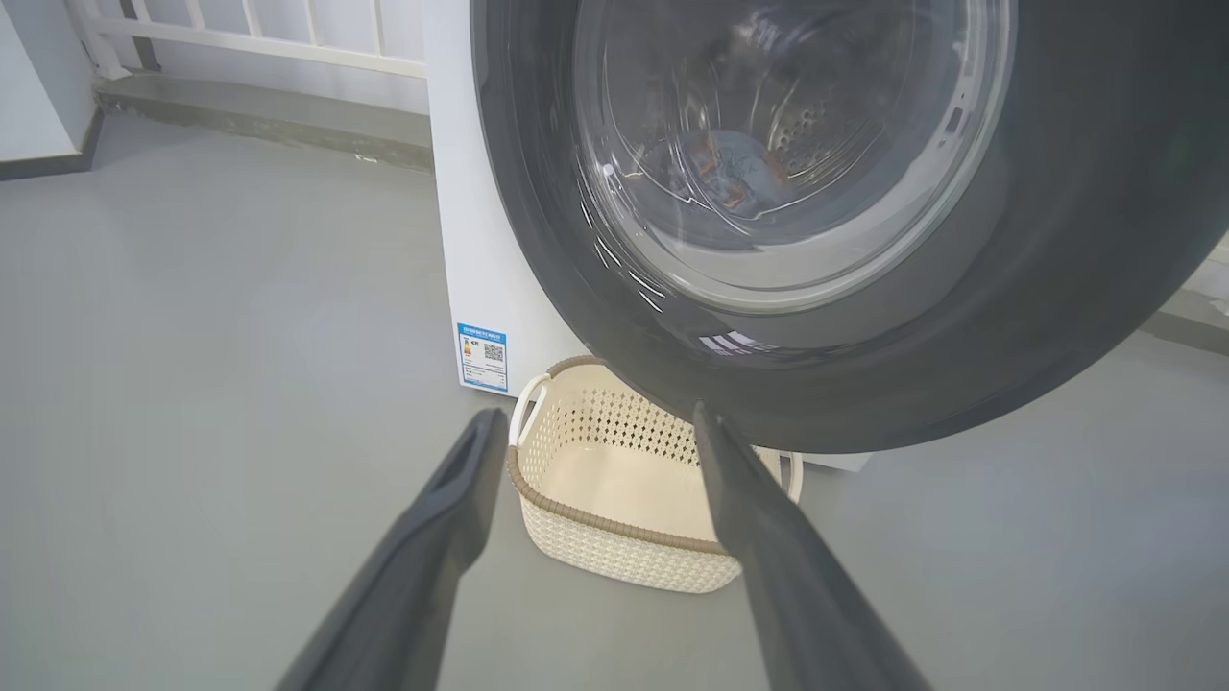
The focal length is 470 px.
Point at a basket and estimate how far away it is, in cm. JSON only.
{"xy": [603, 462], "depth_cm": 62.5}
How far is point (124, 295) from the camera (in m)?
0.726
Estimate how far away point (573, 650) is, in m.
0.447
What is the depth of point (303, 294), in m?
0.789
